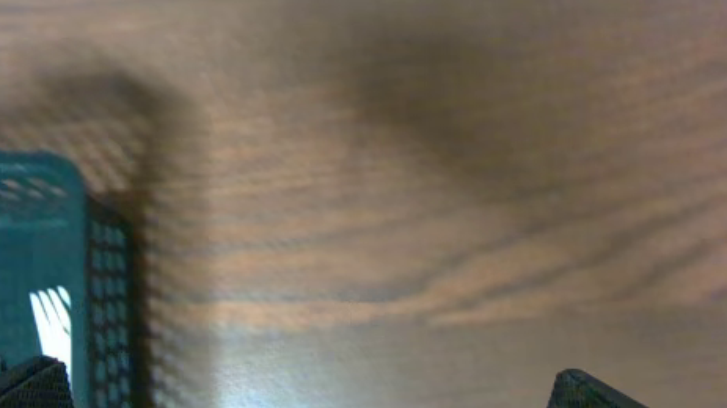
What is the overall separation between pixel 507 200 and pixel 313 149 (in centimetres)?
10.7

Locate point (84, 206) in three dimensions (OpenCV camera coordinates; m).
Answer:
(-0.107, 0.001, 0.185)

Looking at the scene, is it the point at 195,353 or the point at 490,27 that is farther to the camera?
the point at 490,27

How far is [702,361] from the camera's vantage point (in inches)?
10.77

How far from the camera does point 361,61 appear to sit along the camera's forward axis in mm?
288

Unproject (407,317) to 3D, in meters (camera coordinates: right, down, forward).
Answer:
(0.022, 0.060, 0.269)

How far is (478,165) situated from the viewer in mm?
283

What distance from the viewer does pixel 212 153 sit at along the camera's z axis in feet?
0.909

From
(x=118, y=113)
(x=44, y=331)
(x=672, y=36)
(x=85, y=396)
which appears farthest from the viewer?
(x=672, y=36)

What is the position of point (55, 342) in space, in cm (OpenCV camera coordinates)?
(-16.5, 7.5, 25.3)

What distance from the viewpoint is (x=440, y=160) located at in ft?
0.926

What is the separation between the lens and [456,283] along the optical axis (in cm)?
27.3

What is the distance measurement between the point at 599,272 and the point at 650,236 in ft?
0.109

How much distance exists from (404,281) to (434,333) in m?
0.031

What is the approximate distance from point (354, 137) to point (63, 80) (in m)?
0.172

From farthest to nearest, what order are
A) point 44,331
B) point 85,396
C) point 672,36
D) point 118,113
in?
point 672,36
point 118,113
point 44,331
point 85,396

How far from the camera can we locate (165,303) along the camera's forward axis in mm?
264

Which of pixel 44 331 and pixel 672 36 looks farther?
pixel 672 36

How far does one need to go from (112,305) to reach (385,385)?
142 millimetres

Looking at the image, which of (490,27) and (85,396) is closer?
(85,396)

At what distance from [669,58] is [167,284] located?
0.298 m

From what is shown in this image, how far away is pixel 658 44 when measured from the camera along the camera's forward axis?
11.69 inches

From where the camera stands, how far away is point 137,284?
264 millimetres
